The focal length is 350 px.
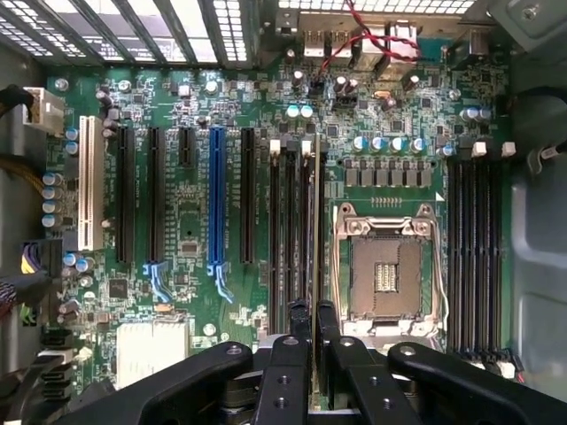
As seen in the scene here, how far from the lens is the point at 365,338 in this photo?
0.24 m

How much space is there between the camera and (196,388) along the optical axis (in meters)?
0.09

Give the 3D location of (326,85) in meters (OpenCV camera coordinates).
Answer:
(0.030, -0.091, 0.242)

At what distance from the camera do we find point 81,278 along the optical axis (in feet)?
0.77

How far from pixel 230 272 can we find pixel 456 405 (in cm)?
17.0

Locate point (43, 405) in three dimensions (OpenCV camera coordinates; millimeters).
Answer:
(-155, 123, 224)

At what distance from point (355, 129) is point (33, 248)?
0.22 metres

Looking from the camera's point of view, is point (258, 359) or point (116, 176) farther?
point (116, 176)

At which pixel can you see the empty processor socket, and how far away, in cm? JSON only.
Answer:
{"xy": [386, 275], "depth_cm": 24.1}

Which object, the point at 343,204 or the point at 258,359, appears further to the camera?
the point at 343,204

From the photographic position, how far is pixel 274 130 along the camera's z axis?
9.46 inches

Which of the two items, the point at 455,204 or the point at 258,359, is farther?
the point at 455,204

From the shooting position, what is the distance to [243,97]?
0.24 metres

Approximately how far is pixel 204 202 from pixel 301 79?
10.6cm

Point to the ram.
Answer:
(315, 212)

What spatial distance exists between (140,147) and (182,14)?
0.09 meters

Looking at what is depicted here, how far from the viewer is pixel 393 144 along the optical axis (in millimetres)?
236

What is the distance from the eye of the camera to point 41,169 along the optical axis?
230 millimetres

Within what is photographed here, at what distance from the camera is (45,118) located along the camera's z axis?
21.3cm
